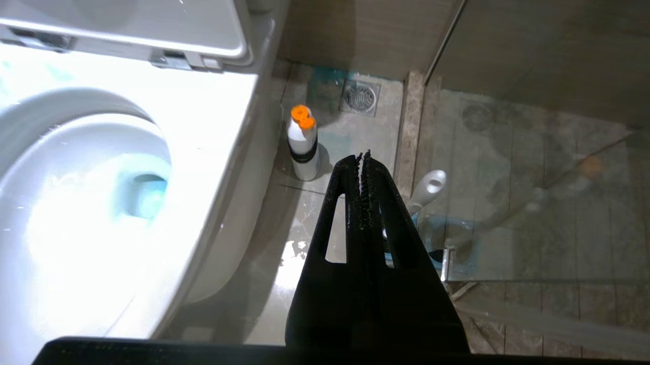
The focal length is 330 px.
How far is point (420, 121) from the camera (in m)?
0.824
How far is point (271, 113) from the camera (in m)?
0.815
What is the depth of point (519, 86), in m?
0.794
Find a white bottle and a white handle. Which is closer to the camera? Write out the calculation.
White bottle: at (301, 128), depth: about 58.1 cm
White handle: at (432, 184), depth: about 37.4 cm
Depths: 37.4 < 58.1
Answer: white handle
